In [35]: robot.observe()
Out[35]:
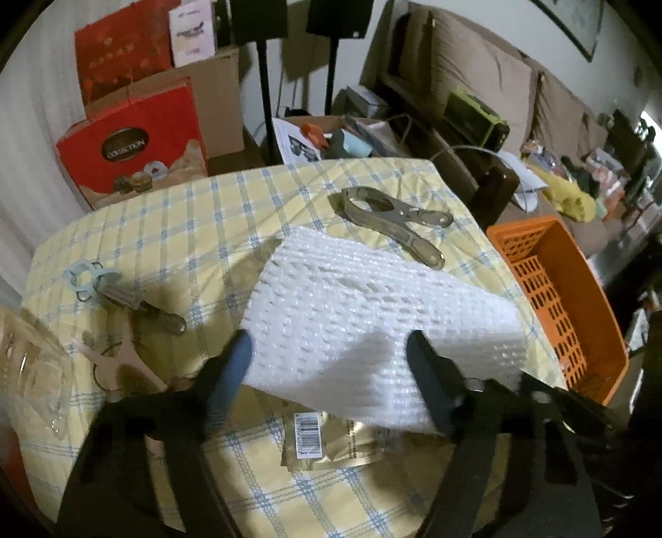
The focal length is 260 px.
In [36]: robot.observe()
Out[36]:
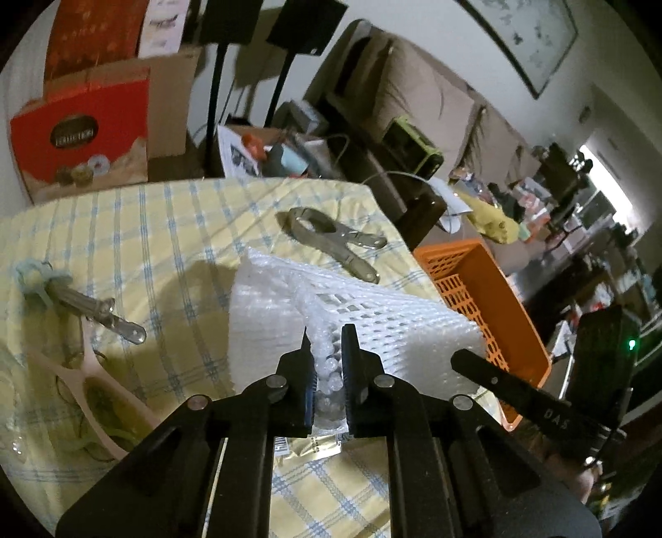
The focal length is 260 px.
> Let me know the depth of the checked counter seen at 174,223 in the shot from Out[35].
It's roughly 8.3 inches from the lens.
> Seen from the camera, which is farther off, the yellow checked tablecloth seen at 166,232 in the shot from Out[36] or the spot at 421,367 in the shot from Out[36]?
The yellow checked tablecloth seen at 166,232 in the shot from Out[36] is further away.
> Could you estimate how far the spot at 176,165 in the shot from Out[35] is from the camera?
Depth: 17.3 inches.
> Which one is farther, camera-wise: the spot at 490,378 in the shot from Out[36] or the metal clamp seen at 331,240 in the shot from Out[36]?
The farther one is the metal clamp seen at 331,240 in the shot from Out[36].
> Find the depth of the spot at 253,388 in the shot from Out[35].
That's 5.7 inches.
